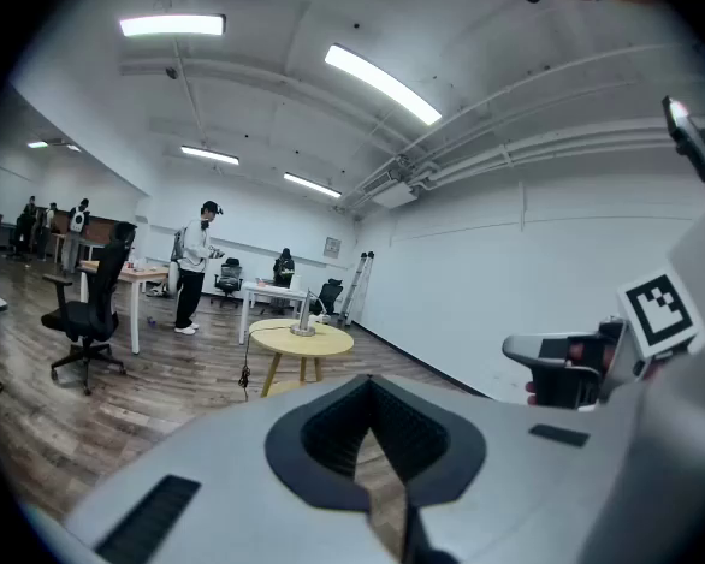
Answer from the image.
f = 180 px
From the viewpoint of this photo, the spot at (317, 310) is 3.63 m away.
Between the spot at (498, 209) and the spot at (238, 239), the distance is 5.48 m.
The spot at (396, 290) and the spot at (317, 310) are 1.65 m apart.
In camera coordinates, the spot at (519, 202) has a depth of 1.66 m.
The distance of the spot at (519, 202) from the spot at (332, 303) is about 3.59 m.
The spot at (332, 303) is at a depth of 3.78 m.
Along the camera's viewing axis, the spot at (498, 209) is 1.92 m out.
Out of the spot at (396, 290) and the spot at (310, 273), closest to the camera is the spot at (396, 290).
